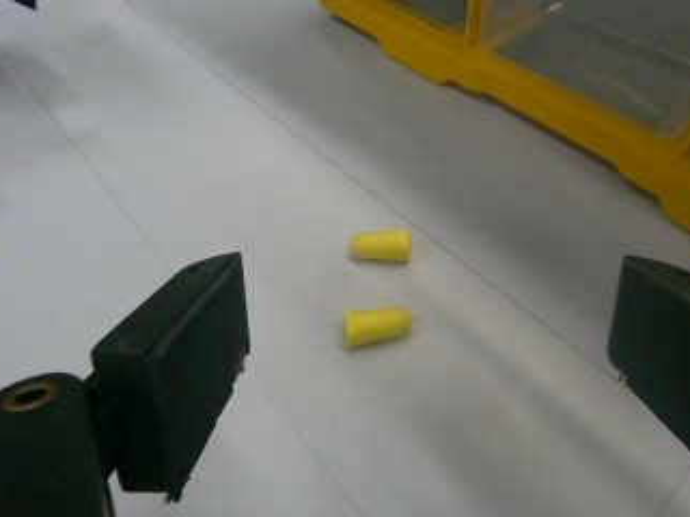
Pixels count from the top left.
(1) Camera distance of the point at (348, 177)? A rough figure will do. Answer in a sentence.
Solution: From where the picture was taken, the point at (348, 177) is about 229mm away.
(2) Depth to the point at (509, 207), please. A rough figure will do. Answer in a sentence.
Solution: The distance between the lens and the point at (509, 207) is 206mm.
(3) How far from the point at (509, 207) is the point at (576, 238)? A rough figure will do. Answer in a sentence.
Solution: The direct distance between the point at (576, 238) and the point at (509, 207) works out to 31mm.
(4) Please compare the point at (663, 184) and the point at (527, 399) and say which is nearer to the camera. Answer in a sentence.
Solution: Of the point at (663, 184) and the point at (527, 399), the shallower in depth is the point at (527, 399).
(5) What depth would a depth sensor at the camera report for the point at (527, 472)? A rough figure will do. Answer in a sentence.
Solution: The camera sees the point at (527, 472) at a depth of 140mm.
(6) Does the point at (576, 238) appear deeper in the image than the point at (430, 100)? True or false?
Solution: false
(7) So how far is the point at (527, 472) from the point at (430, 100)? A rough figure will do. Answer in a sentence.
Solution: The estimated distance from the point at (430, 100) to the point at (527, 472) is 197mm.
